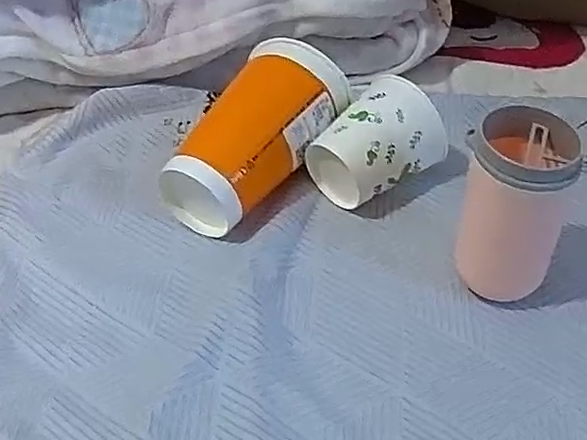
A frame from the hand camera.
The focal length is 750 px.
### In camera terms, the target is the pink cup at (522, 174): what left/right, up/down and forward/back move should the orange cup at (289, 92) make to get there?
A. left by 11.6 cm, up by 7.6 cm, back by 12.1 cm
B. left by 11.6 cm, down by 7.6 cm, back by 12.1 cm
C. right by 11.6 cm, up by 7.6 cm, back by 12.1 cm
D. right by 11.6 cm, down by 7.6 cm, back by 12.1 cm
D

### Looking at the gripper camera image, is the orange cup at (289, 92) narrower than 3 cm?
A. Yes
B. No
B

